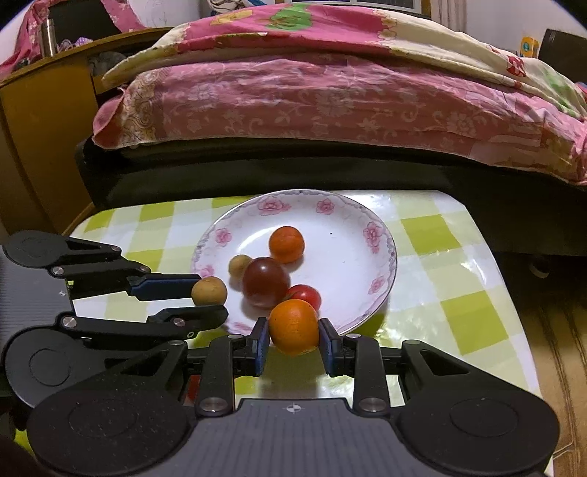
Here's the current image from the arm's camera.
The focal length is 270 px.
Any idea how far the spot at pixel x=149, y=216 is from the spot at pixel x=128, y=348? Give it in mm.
270
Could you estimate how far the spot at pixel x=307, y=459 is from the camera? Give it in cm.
4.0
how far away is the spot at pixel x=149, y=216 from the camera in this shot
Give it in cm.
32.6
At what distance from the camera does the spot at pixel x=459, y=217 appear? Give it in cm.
27.8
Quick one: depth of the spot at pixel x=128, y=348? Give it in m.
0.105
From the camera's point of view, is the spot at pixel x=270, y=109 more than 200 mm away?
Yes
